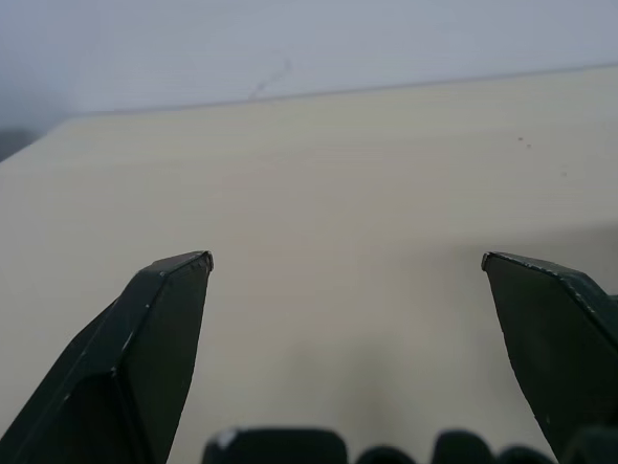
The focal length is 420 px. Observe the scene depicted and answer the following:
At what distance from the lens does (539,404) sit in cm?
7.7

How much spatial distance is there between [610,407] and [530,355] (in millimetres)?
20

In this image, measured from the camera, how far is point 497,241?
0.823 ft

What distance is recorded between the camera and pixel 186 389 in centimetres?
8.3

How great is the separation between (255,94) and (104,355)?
0.53 meters

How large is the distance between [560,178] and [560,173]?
11mm

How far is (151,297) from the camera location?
0.07 m

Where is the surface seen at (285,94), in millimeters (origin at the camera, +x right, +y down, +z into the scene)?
(-31, -183, 550)

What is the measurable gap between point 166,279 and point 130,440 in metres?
0.03

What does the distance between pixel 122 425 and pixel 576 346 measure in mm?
75

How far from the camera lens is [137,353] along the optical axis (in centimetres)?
6.3

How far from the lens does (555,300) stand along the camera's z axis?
2.91 inches

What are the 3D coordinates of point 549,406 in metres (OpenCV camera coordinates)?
(0.044, 0.032, 0.075)

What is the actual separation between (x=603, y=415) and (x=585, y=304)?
0.056ft

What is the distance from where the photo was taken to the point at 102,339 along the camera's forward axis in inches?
2.46

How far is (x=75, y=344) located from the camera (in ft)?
0.21

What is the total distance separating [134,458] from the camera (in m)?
0.07

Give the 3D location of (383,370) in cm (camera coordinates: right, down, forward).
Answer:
(3.0, 5.5, 16.4)
